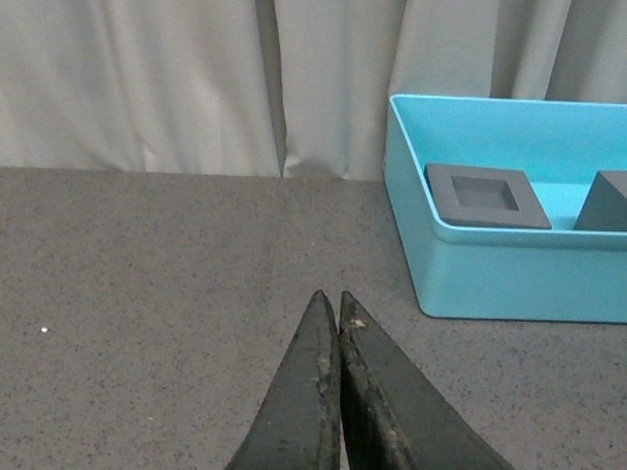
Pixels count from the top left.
If I drew a straight line from point (414, 275) to point (122, 298), how long would it be? Give it in centimetres.
Answer: Around 25.8 cm, point to point.
I'd like the distance from the camera to point (522, 232). Give it in centimetres.
Answer: It's roughly 41.4 cm from the lens.
how far between point (522, 232) and point (469, 404)
Give it in centimetres.
Answer: Straight line: 13.1 cm.
What is the distance between the camera and point (258, 293)? Give it in centimetres.
Answer: Maybe 49.4 cm.
